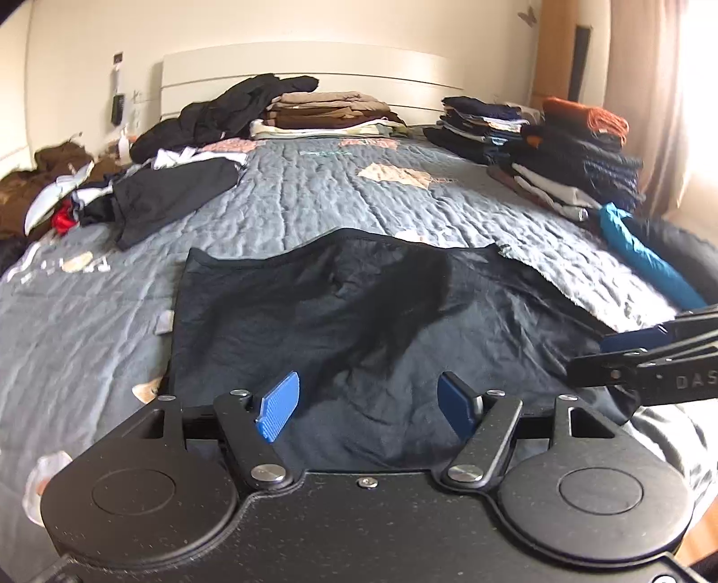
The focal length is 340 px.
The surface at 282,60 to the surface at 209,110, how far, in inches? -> 21.8 in
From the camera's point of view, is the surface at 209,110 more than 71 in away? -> no
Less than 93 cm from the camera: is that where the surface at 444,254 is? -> yes
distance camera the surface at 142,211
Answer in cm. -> 49.7 cm
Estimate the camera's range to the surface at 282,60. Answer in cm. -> 139.0 cm
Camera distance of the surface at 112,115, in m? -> 1.280 m
